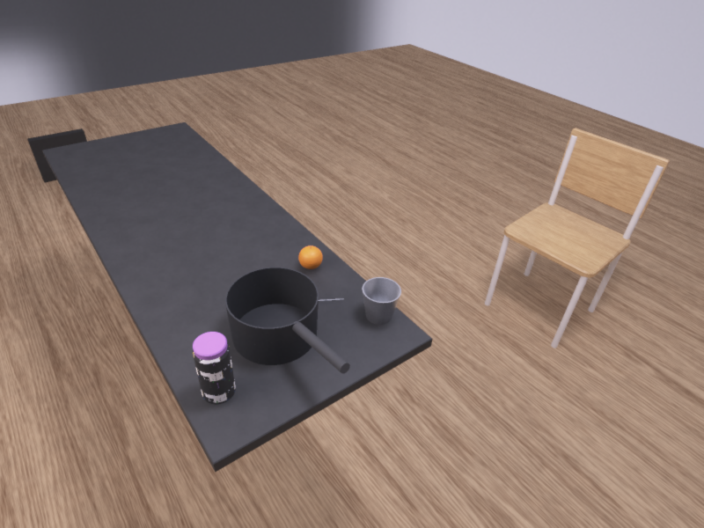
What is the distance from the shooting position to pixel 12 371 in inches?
79.93

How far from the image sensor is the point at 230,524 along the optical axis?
1.593 meters

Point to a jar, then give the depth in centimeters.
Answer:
[214,367], 89.0 centimeters

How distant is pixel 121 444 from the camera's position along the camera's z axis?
179.5 cm

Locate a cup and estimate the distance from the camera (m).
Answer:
[380, 294], 1.189 m

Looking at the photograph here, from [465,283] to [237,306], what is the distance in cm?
175.2

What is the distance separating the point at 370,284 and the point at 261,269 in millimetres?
261

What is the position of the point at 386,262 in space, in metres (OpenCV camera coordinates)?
(0.197, -0.007, 2.747)

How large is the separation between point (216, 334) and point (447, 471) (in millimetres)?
1227

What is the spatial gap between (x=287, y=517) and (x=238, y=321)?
963 millimetres

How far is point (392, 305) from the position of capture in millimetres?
1119

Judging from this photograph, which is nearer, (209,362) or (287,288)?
(209,362)

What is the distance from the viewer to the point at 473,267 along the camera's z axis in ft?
9.033

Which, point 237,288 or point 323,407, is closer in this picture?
point 323,407

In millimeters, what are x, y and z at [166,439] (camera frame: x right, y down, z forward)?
(-697, 660, 1820)

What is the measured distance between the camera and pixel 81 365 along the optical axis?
2073 millimetres

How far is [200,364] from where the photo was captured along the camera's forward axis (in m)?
0.887

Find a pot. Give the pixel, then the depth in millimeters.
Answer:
(276, 309), 1178 millimeters

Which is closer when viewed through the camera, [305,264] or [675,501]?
[305,264]

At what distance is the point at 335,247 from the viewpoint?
2836 millimetres
